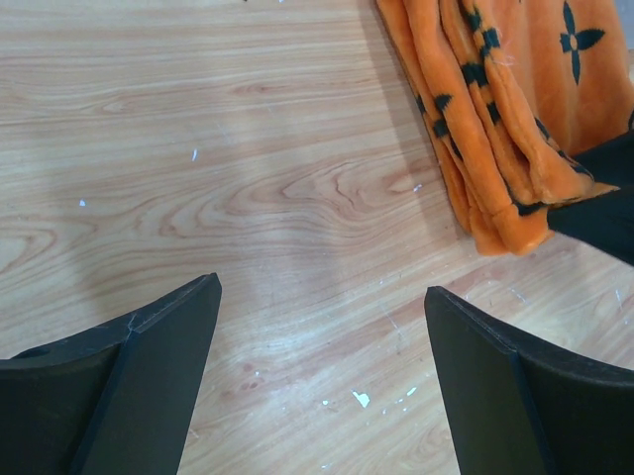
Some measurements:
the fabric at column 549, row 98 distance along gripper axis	0.195 metres
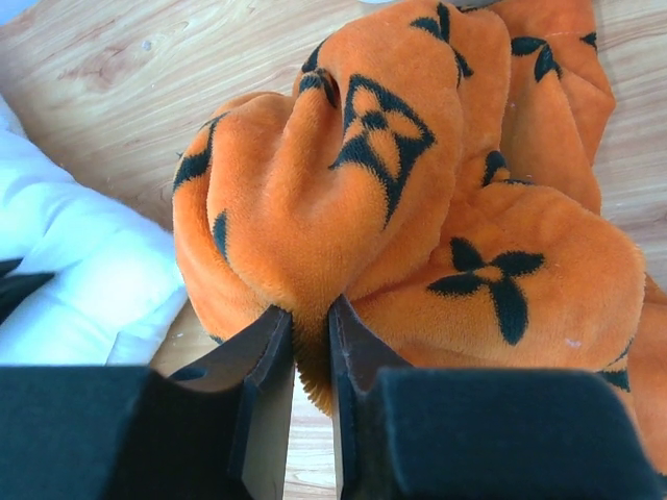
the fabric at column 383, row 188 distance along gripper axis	0.026 metres
